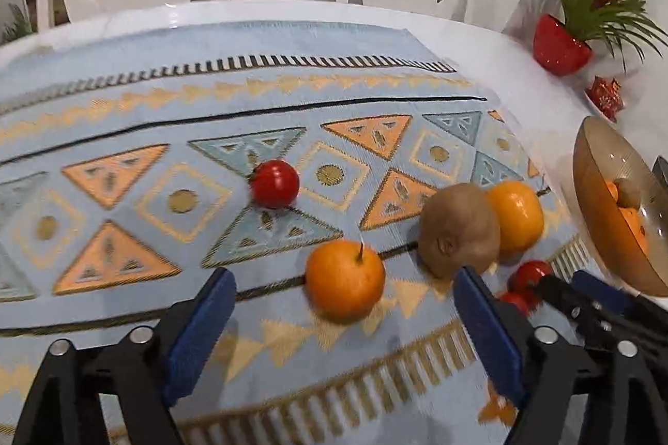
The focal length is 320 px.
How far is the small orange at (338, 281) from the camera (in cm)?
16.2
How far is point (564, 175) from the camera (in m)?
0.34
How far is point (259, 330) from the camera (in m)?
0.15
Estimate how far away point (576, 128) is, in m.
0.46
